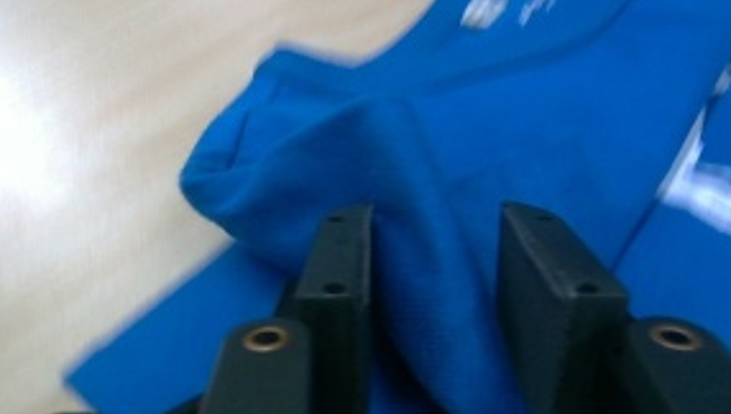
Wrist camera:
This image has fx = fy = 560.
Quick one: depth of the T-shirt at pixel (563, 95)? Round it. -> 17 cm
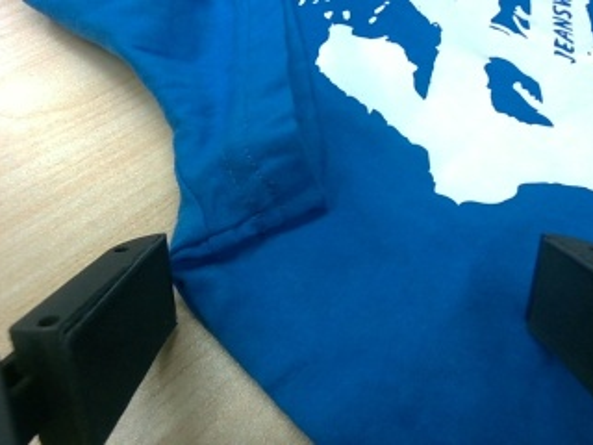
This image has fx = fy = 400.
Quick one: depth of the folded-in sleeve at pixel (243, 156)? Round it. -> 10 cm
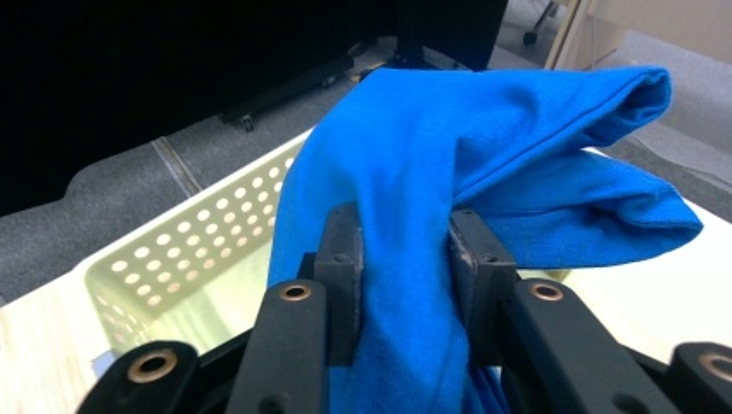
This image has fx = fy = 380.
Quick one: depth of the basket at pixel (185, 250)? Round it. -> 27 cm
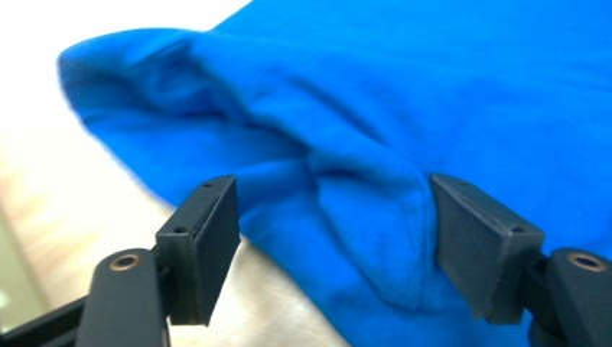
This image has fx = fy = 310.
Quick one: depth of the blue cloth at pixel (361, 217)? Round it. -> 10 cm
